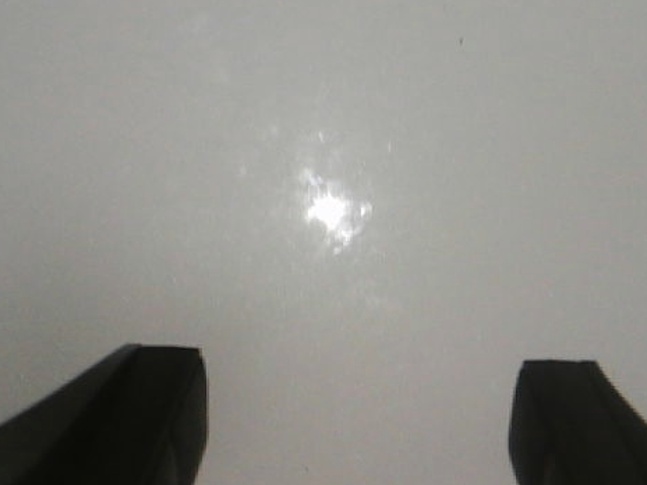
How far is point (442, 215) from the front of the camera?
1.344 feet

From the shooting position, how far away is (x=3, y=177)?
0.47 meters

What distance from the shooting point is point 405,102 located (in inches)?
17.58

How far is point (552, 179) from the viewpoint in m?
0.41

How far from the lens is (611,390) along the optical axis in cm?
9.9

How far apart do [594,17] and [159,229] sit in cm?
31.7

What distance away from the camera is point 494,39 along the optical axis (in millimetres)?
455

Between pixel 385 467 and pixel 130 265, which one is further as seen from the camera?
pixel 130 265

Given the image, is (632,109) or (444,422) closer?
(444,422)

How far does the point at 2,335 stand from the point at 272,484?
0.624 feet

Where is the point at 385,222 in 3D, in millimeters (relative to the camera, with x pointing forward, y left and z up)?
(414, -38, 12)

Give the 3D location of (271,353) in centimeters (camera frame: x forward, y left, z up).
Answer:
(39.4, 3.0, -6.3)

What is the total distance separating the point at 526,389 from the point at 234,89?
40.1 cm

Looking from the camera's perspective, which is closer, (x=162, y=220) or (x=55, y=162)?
(x=162, y=220)

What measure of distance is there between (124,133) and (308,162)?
13.0 centimetres

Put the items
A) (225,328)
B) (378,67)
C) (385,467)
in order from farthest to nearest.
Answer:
(378,67) → (225,328) → (385,467)

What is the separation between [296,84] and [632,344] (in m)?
0.27

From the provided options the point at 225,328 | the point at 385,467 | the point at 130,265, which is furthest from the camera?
the point at 130,265

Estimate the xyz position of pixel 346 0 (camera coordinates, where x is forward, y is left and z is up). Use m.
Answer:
(0.489, -0.017, 0.172)

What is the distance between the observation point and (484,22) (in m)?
0.46

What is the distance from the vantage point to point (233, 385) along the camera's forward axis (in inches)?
15.36

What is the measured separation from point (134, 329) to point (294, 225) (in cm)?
11.3

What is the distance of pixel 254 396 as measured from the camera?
386 mm
